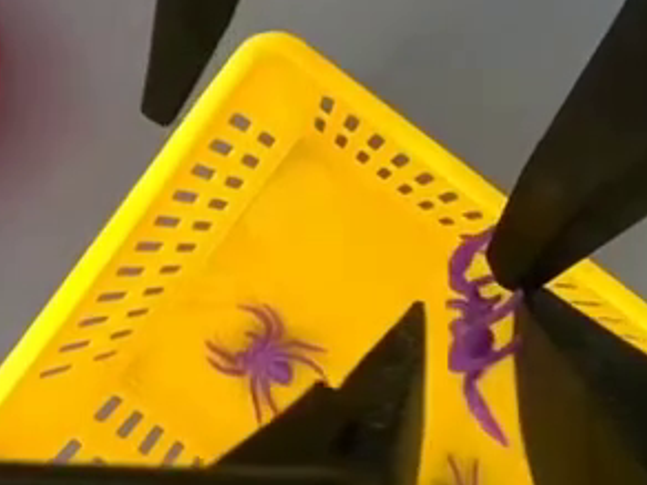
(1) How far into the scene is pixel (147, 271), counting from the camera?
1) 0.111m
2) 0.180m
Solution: 2)
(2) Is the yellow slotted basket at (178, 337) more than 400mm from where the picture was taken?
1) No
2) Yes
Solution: 1)
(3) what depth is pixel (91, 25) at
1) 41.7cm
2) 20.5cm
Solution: 2)
